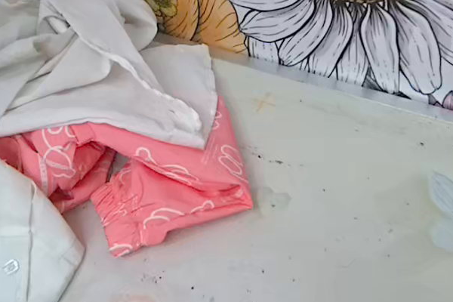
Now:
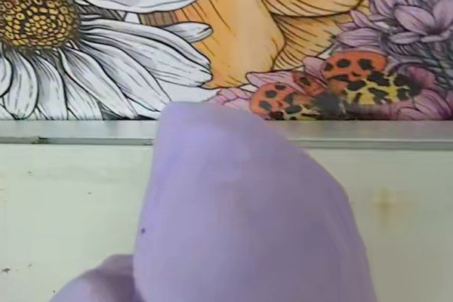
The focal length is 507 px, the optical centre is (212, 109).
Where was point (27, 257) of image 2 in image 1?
[300, 159]
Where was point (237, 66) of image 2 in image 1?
out of view
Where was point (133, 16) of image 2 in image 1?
out of view
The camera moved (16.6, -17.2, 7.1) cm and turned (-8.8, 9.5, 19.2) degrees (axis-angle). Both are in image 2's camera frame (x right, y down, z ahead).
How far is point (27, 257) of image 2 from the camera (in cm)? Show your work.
Same point in image 1: (300, 159)
Lens distortion: small, but non-square pixels can throw off triangulation
Estimated depth ≈ 45.2 cm
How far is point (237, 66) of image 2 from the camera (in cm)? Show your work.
Same point in image 1: out of view, so can't triangulate
Estimated depth ≈ 45.9 cm
